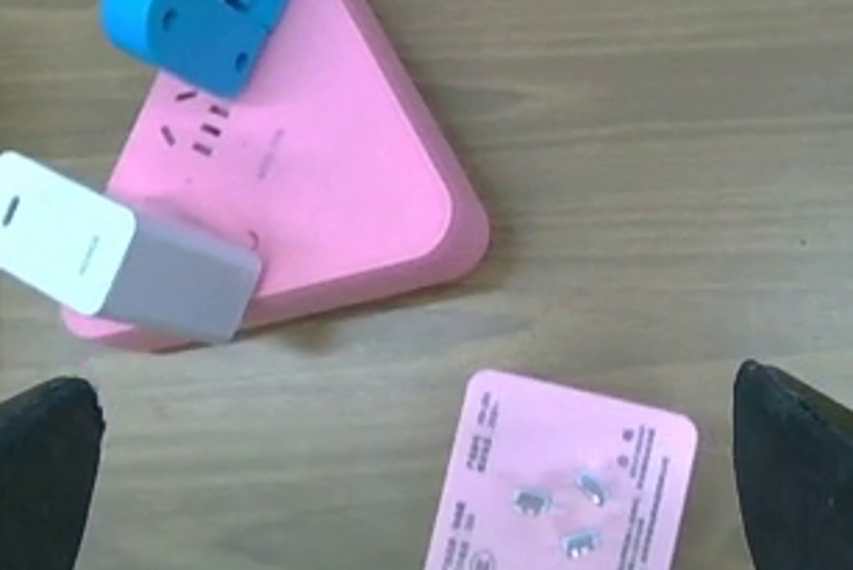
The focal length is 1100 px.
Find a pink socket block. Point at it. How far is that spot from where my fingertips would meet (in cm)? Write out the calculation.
Where the fingertips would meet: at (411, 397), depth ≈ 14.9 cm
Pink socket block: at (565, 482), depth ≈ 27.5 cm
Ahead = object depth - fingertip depth = 27.5 - 14.9 = 12.6 cm
Right of the fingertips ≈ 3.4 cm
Down from the fingertips ≈ 3.8 cm
Distance = sqrt(ahead^2 + right^2 + down^2) = sqrt(12.6^2 + 3.4^2 + 3.8^2) = 13.6 cm
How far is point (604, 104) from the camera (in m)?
0.346
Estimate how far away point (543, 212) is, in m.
0.346
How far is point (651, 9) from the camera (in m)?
0.347
